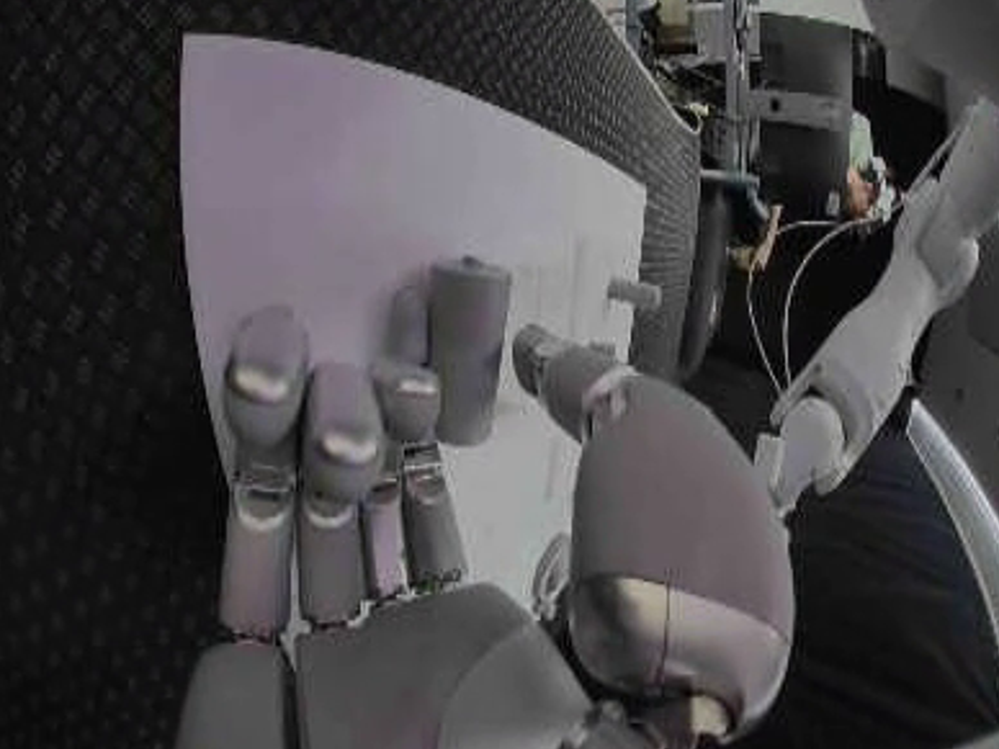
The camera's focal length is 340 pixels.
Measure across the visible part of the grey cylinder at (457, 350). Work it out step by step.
True span ≈ 2.8 cm
Endpoints: (431, 348), (500, 355)
Apparent span = √((500 − 431)² + (355 − 348)²) = 69 px
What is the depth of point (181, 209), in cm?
7.4
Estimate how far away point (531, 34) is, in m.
0.158
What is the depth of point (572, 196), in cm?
21.7
